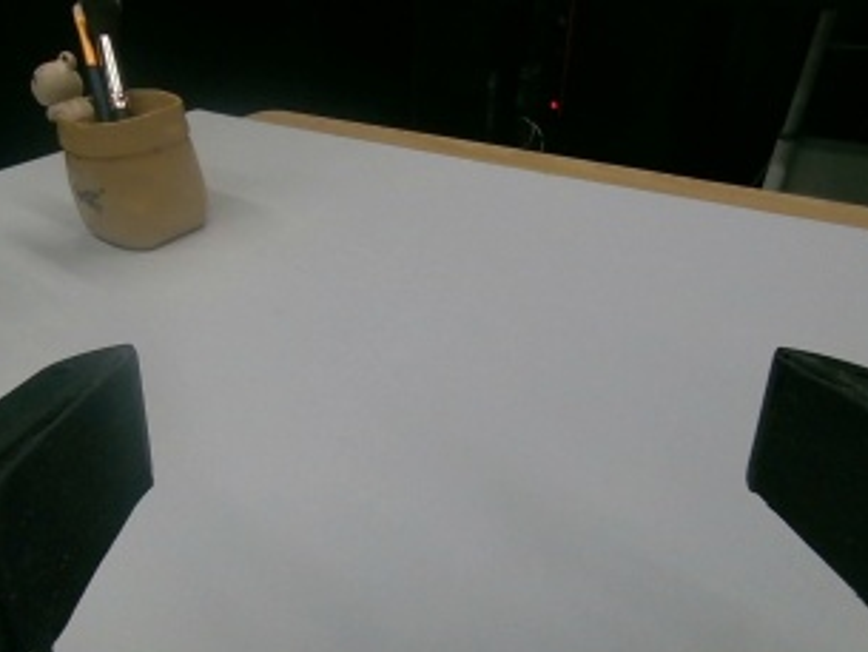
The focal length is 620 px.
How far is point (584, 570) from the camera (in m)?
0.17
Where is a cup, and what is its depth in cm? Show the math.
Position in the image: (135, 177)
Edges: (119, 119), (154, 246)
Size in the image = √((154 − 119)² + (246 − 119)²) = 132 px
Real size ≈ 7.3 cm
Distance = focal length × real size / size in the image = 620 × 7.3 / 132 = 34.3 cm
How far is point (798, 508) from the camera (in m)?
0.08
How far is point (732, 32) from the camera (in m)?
1.49
